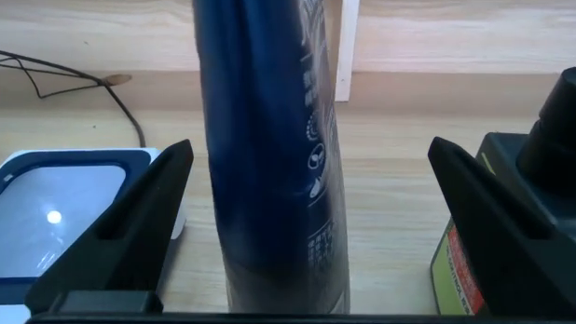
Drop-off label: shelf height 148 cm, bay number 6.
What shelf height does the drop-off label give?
The label gives a shelf height of 148 cm.

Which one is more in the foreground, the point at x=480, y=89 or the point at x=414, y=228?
point at x=414, y=228

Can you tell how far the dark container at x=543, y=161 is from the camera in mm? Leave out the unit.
101

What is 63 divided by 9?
It is seven.

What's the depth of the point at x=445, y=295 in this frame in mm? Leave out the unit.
160

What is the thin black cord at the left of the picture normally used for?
A cord like that is normally used to carry power or signals to a device.

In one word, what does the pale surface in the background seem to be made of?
Wood

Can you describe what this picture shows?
A tall dark blue package with pale printing stands between two black gripper fingers, with a white and blue item on the left, a green and red box on the right, and a pale wooden surface behind.

